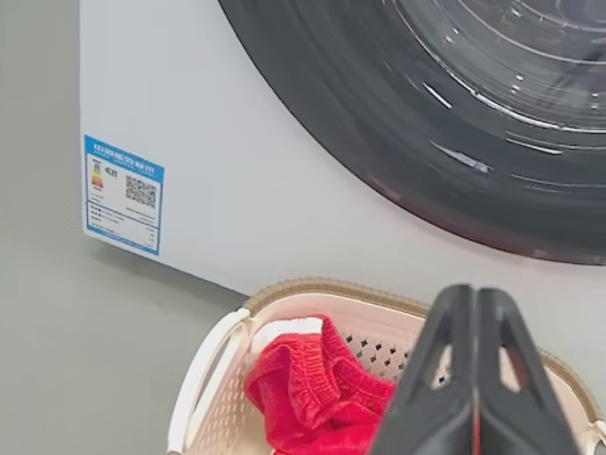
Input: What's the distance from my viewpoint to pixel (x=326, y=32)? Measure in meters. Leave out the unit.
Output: 0.395
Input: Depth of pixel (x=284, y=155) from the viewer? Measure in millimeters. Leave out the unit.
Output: 492
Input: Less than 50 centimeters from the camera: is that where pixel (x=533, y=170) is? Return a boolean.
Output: True
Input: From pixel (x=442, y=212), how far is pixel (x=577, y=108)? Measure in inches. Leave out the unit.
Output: 4.6
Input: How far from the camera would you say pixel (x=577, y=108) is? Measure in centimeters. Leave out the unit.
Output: 39.7
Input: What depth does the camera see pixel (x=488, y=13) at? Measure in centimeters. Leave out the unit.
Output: 39.7
